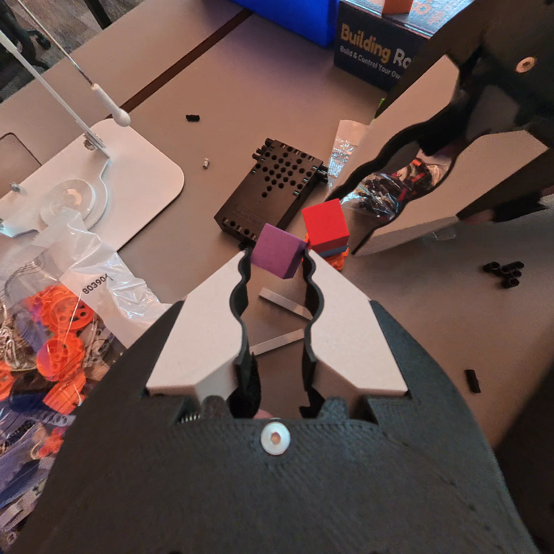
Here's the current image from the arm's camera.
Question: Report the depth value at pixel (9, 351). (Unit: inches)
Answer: ~7.9 in

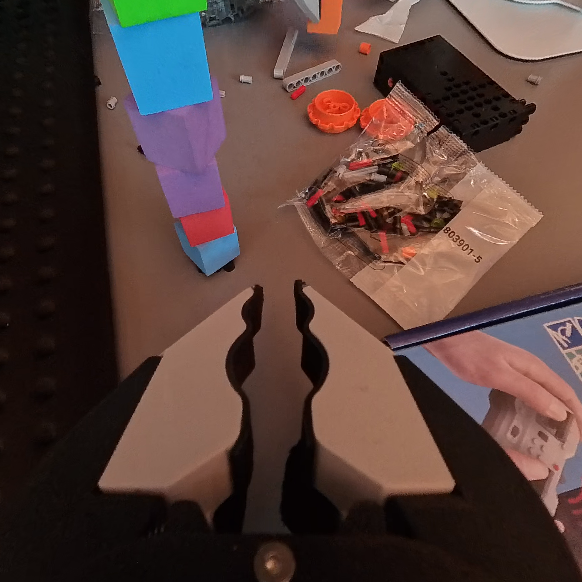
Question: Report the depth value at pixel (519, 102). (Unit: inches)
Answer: ~10.6 in

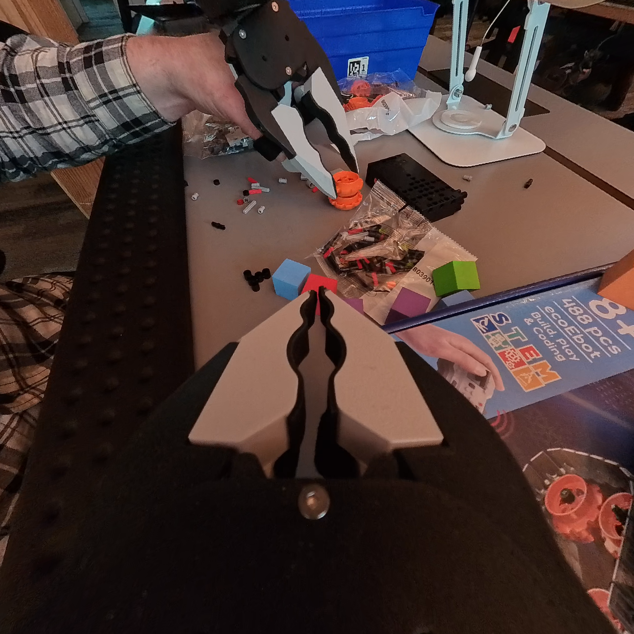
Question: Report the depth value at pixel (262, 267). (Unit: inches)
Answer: ~10.6 in

